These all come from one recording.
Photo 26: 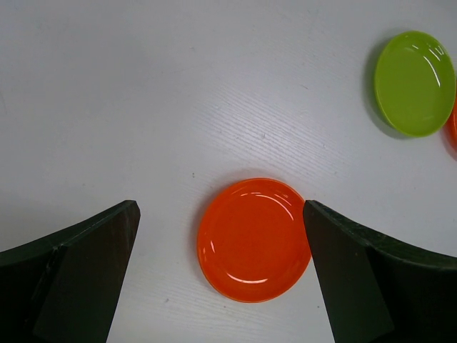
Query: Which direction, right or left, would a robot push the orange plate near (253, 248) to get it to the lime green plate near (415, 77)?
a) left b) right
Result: b)
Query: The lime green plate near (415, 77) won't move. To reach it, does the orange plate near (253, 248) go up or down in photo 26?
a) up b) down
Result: a)
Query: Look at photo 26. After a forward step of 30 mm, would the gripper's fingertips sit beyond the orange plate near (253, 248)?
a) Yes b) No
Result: b)
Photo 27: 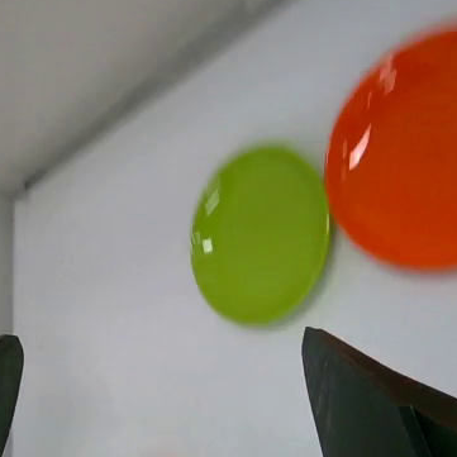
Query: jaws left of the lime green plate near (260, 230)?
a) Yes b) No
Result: a)
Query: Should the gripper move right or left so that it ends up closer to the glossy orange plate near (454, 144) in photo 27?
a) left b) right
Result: b)
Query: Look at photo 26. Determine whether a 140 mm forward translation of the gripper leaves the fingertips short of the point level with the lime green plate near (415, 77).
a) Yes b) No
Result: a)
